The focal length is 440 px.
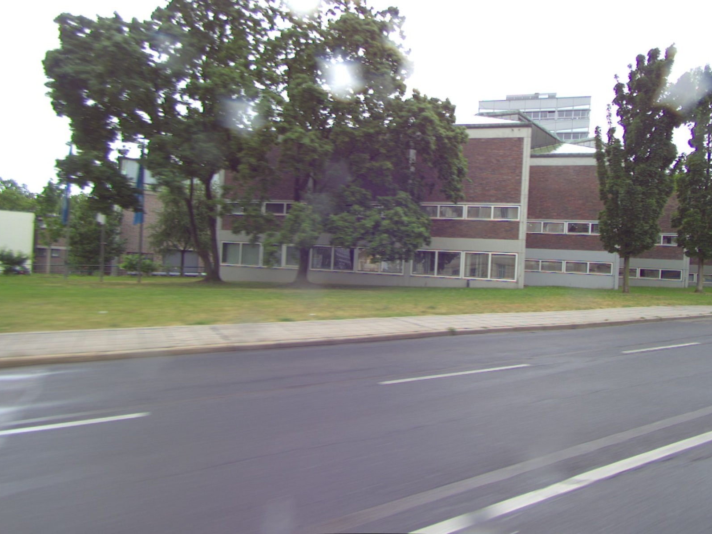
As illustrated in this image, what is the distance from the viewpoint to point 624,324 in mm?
12973

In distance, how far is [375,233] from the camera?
18859 mm

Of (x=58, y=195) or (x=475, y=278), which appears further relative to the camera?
(x=58, y=195)

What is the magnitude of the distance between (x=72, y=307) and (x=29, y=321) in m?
1.63

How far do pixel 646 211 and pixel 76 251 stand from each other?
5213 centimetres

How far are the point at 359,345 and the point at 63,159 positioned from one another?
18237 mm

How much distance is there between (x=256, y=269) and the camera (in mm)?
31946

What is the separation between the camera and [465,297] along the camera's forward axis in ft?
55.5

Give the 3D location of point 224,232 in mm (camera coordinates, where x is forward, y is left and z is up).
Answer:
(32733, 9619, 2444)

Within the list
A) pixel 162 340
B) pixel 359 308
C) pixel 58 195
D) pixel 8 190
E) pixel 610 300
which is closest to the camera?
pixel 162 340

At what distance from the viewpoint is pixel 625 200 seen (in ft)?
79.2

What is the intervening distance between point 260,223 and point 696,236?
29.9 meters

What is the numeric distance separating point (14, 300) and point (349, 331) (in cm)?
856

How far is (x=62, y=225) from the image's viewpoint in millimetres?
32058

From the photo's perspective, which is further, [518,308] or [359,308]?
[518,308]

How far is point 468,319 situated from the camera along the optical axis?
12.2 m

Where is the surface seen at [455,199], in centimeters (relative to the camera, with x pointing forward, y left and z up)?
(2337, -533, 350)

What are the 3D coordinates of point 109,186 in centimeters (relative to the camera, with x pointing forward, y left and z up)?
(2043, 1117, 349)

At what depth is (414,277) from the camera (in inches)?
1126

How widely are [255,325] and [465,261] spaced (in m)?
20.1

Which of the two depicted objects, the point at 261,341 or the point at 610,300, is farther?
the point at 610,300

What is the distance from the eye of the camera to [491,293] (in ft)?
60.4

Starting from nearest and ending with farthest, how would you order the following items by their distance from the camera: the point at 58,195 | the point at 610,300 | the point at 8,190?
1. the point at 610,300
2. the point at 58,195
3. the point at 8,190
